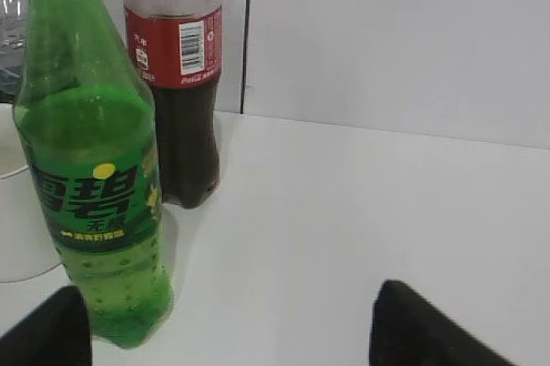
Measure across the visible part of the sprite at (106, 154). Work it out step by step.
Physical span ≈ 5.5 cm
Edges: (28, 162), (156, 150)
Span in the image = √((156 - 28)² + (162 - 150)²) = 129 px
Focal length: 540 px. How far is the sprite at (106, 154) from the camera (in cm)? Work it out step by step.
Depth = focal length × physical span / span in the image = 540 × 5.5 / 129 = 23.0 cm
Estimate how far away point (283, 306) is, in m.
0.353
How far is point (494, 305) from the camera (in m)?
0.362
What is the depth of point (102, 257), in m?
0.268
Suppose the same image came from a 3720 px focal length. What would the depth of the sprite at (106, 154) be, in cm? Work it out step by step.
Depth = focal length × physical span / span in the image = 3720 × 5.5 / 129 = 158.6 cm
